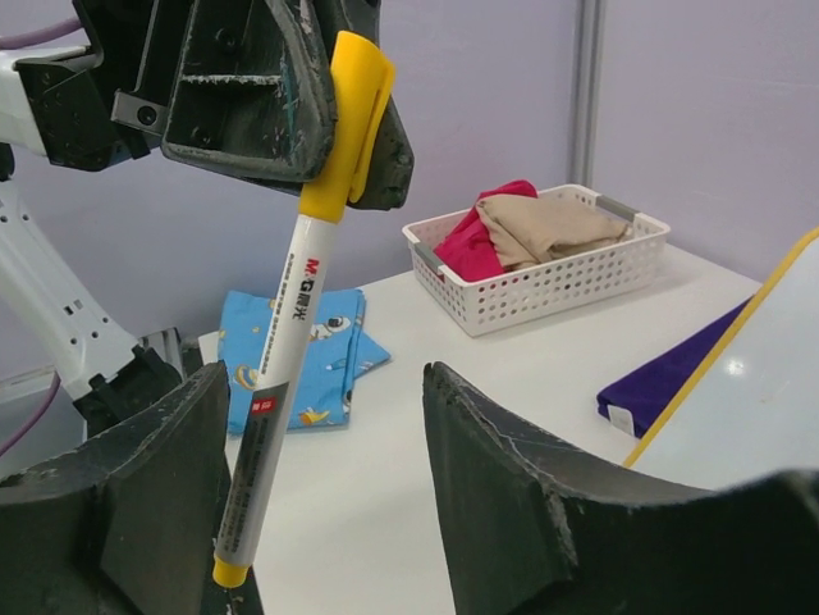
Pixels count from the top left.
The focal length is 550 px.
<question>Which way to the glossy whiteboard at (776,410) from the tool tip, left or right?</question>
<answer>Right</answer>
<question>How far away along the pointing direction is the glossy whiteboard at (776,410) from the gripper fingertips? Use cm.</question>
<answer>~7.9cm</answer>
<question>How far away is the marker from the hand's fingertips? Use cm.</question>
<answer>~7.5cm</answer>
